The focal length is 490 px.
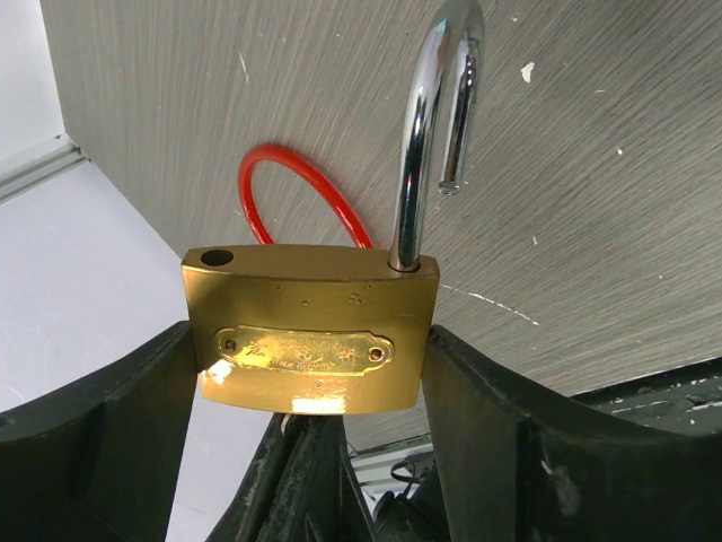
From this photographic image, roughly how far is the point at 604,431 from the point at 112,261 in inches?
34.22

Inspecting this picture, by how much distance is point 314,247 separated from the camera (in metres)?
0.136

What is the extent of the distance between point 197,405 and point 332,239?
44.8cm

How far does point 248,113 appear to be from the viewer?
1.432 ft

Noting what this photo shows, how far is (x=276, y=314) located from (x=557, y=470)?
3.04 inches

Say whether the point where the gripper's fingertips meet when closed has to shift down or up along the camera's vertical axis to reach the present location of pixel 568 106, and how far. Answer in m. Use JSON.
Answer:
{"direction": "up", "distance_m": 0.106}

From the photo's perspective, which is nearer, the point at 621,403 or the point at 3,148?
the point at 621,403

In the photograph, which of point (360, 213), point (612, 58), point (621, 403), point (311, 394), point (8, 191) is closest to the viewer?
point (311, 394)

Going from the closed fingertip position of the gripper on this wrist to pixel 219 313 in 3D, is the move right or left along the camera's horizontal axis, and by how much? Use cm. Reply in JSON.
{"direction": "left", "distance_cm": 2.1}

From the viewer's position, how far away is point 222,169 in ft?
1.705

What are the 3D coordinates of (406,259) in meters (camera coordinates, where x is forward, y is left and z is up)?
(0.125, -0.011, 0.003)

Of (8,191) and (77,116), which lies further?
(8,191)

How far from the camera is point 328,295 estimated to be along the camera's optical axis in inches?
4.85

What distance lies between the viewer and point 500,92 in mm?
284

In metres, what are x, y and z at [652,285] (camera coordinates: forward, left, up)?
(0.295, -0.167, -0.008)

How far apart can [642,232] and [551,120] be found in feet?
0.260

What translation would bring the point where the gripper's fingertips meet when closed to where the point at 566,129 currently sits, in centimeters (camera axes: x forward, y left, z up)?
(12.5, -12.6, 9.6)

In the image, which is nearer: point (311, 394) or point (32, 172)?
point (311, 394)

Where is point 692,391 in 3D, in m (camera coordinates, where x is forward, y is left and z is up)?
(0.319, -0.205, -0.075)

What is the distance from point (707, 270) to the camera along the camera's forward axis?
271mm

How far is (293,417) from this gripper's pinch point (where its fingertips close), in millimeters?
30

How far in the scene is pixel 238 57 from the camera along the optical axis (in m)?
0.402

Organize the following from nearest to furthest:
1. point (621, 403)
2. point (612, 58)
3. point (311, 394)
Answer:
point (311, 394) < point (612, 58) < point (621, 403)

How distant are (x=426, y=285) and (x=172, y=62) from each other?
1.468 ft

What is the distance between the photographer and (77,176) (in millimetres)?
843

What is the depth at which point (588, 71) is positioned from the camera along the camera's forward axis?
25.1 centimetres
